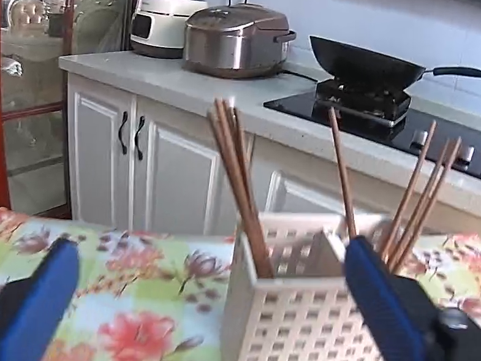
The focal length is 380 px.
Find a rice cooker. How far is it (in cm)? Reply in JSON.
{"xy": [235, 40], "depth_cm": 104.7}
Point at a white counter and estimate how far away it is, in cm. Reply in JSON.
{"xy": [165, 80], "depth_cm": 98.4}
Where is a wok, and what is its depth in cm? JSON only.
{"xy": [367, 68], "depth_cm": 78.9}
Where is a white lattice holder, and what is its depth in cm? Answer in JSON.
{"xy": [299, 328], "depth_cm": 24.2}
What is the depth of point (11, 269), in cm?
38.4
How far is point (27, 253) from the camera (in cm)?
41.7
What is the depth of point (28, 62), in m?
1.272
